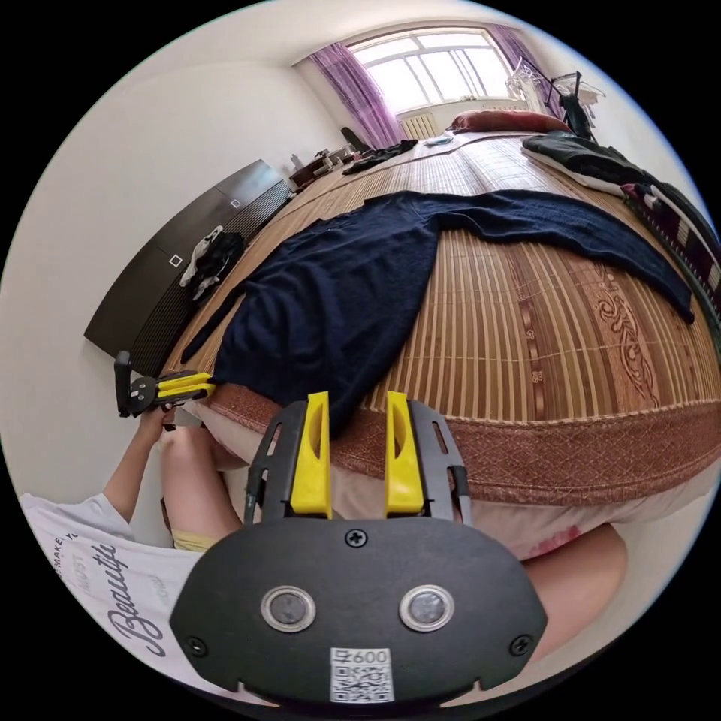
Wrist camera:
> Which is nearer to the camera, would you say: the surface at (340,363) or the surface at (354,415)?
surface at (354,415)
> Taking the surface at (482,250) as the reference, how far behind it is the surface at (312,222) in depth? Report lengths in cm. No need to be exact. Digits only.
41
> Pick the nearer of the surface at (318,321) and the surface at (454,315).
surface at (454,315)
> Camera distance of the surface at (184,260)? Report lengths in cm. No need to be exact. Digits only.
114
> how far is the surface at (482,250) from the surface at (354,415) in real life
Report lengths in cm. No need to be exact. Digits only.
31
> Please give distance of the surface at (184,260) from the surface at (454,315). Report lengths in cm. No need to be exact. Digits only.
188
